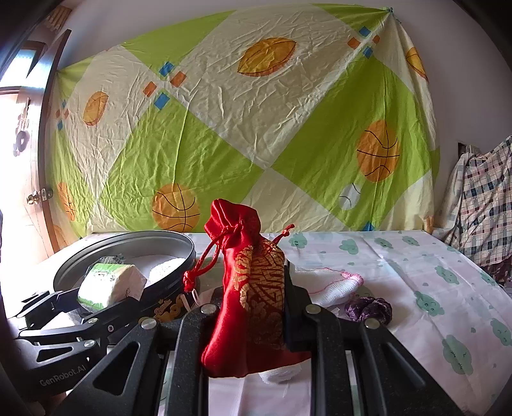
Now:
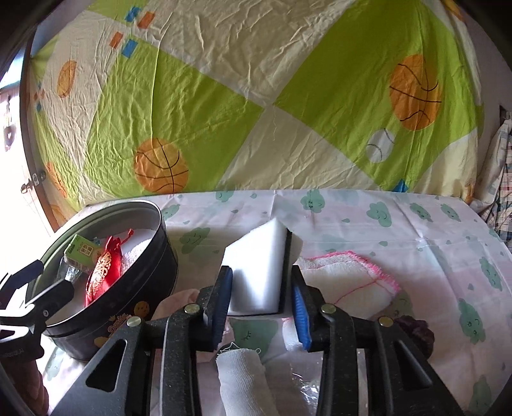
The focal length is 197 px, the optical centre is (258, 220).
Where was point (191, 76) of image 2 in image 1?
[211, 138]
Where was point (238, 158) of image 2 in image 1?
hidden
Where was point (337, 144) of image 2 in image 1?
[316, 197]
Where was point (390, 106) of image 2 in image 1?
[357, 165]
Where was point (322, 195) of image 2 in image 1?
[305, 236]
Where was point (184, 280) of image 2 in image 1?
[206, 288]
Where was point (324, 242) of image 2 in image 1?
[307, 264]
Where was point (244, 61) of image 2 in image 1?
[252, 132]
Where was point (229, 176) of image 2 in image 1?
hidden
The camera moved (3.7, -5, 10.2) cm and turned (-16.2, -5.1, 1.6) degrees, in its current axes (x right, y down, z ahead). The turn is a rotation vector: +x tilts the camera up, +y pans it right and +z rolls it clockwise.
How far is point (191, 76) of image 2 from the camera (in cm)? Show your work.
Same point in image 1: (211, 138)
Lens distortion: too large to triangulate
Estimated depth: about 26.1 cm
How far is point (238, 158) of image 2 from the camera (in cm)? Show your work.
Same point in image 1: hidden, so can't triangulate
Estimated depth: about 37.1 cm
